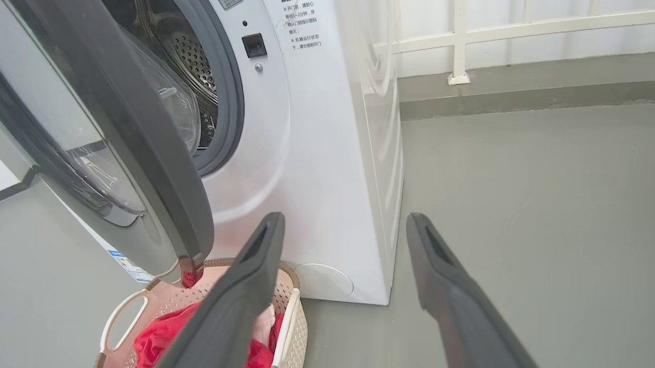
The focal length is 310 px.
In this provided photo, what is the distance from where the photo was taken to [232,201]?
1.513 feet

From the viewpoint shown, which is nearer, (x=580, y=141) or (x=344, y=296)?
(x=344, y=296)

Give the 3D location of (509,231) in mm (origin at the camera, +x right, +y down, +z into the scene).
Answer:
(355, 93, 596)

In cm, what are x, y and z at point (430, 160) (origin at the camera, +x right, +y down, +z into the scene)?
(28.3, -6.3, 84.2)

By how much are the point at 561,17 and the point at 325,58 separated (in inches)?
39.23

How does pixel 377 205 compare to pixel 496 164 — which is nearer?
pixel 377 205

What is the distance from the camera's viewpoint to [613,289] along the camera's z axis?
18.05 inches

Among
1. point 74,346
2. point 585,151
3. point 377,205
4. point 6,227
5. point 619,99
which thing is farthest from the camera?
point 6,227

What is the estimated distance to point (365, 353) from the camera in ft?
1.55

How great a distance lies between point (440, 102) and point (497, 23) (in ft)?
0.97

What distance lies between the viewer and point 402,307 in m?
0.52

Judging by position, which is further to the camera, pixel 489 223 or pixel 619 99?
pixel 619 99

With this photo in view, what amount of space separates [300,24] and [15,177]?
1603mm

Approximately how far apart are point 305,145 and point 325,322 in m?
0.33

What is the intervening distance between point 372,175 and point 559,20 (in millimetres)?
923

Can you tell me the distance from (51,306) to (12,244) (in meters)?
0.46

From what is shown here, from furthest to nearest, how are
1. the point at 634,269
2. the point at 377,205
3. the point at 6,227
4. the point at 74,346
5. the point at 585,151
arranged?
the point at 6,227, the point at 585,151, the point at 74,346, the point at 634,269, the point at 377,205

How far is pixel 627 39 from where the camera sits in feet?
3.00

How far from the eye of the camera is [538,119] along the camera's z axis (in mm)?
890

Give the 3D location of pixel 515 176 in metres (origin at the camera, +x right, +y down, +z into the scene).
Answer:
(0.443, -0.018, 0.717)

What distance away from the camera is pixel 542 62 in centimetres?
102.5

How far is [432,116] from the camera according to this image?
3.335 ft

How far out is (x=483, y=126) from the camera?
36.31 inches
